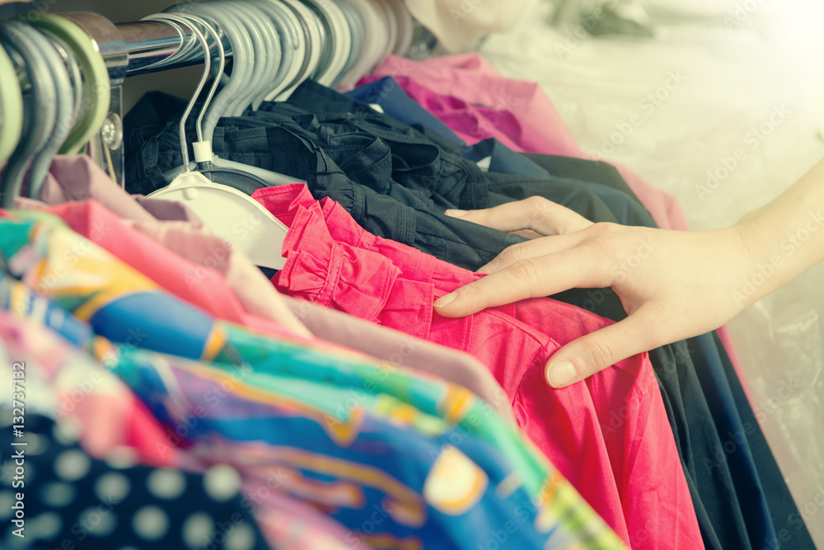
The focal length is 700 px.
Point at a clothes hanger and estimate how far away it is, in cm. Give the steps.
Location: (225, 199)
Edge pixels: (158, 14), (262, 266)
Apparent span = √((262 − 158)² + (266 − 14)²) = 273 px
Physical span ≈ 15.0 cm
Depth = focal length × physical span ÷ apparent span = 700 × 15.0 ÷ 273 = 38.5 cm
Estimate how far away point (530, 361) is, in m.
0.364
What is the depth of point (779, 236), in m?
0.428
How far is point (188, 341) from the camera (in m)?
0.231
